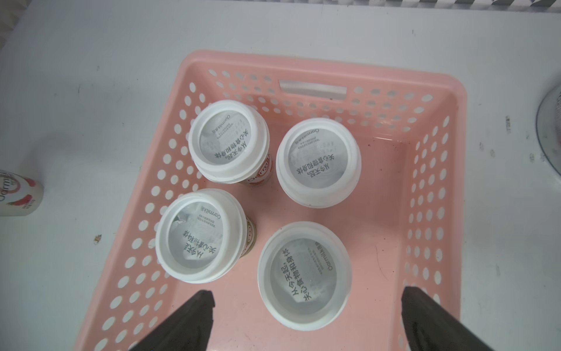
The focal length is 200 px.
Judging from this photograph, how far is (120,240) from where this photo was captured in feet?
0.530

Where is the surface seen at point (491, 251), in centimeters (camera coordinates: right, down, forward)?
(20.5, 6.6, 20.4)

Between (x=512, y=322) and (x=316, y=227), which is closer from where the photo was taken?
(x=316, y=227)

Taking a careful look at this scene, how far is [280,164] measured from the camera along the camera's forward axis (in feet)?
0.527

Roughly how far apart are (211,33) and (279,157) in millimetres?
276

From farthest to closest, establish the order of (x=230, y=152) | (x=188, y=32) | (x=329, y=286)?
(x=188, y=32) > (x=230, y=152) > (x=329, y=286)

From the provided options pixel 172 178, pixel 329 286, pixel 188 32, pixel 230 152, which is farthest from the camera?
pixel 188 32

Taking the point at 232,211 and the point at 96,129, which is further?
the point at 96,129

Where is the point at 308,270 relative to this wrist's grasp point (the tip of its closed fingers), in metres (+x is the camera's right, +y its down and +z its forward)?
(0.009, 0.011, 0.053)

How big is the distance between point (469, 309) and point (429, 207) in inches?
4.41

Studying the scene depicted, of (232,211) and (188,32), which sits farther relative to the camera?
(188,32)

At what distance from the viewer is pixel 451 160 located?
0.155m

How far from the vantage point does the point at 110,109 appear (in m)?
0.286

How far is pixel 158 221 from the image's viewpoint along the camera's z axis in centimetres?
18.8

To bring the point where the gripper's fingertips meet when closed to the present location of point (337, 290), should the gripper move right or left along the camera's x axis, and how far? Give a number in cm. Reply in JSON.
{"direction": "right", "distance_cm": 2.9}

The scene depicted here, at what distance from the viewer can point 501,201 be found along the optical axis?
0.704ft

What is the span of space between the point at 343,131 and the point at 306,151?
3.4cm

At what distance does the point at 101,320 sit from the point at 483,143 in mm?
410

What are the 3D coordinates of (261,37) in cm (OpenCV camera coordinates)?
(-5.1, -21.0, 29.9)

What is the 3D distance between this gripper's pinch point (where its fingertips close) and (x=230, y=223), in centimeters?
8.0

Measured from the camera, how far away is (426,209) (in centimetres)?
17.7

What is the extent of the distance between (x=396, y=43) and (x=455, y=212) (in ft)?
0.816

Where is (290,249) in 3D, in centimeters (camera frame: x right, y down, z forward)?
(-0.3, 4.8, 15.4)

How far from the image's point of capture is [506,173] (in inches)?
8.71

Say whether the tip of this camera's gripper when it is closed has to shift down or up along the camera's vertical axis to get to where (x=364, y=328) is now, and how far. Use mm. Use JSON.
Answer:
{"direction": "down", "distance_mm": 84}

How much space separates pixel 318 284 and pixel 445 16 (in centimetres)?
38.3

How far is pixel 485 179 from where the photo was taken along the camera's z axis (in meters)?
0.221
